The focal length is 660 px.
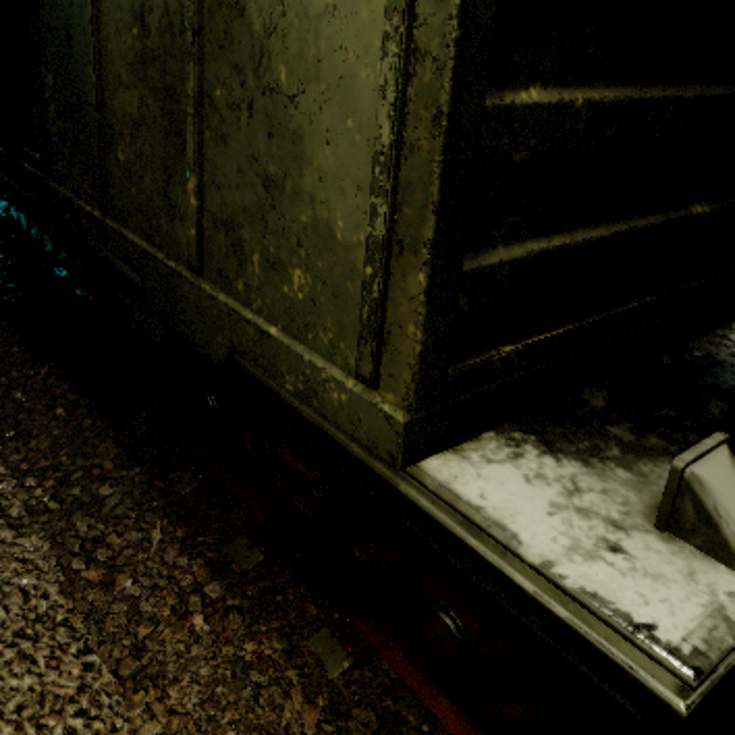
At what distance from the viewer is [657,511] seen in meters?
2.42

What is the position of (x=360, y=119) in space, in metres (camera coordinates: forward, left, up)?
(2.14, 0.03, 0.84)

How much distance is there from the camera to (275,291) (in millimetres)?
2810

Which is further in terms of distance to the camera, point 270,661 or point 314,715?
point 270,661

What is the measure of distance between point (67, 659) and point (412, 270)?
271 cm

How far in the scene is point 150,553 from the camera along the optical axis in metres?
3.98

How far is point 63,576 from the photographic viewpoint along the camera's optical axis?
12.7 ft

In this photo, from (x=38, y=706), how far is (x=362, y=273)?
2524 millimetres

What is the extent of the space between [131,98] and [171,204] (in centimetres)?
71

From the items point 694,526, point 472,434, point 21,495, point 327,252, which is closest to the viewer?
point 694,526

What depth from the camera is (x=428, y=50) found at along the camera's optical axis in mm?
1841

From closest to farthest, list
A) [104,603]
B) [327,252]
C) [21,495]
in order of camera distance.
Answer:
[327,252]
[104,603]
[21,495]

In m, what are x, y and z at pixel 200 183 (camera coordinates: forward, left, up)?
(3.06, 0.82, 0.90)

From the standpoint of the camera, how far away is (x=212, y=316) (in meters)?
3.25

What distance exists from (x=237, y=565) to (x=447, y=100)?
9.82ft

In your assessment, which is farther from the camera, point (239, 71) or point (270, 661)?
point (270, 661)

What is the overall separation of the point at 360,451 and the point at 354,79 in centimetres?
141

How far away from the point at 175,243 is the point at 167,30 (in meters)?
1.10

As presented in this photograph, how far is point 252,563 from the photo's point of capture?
396cm

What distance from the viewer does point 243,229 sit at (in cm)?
288

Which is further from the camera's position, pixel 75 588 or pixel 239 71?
pixel 75 588

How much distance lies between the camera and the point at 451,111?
6.12 ft

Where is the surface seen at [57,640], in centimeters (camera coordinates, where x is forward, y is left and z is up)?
(347, 161, -137)
